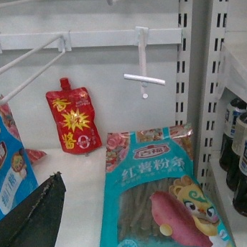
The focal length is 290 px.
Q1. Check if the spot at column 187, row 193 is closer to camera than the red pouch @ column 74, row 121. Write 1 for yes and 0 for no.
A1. 1

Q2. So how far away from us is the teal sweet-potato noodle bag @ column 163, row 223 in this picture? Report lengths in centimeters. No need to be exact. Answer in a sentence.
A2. The teal sweet-potato noodle bag @ column 163, row 223 has a depth from the camera of 43 cm.

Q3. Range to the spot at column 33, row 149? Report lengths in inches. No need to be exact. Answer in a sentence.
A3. The depth of the spot at column 33, row 149 is 28 in.

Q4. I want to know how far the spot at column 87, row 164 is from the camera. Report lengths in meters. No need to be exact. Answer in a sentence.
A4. Seen from the camera, the spot at column 87, row 164 lies at a depth of 0.65 m.

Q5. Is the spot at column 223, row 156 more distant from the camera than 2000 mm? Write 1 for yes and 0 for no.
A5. 0

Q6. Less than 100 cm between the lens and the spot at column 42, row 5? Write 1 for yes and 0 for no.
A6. 1

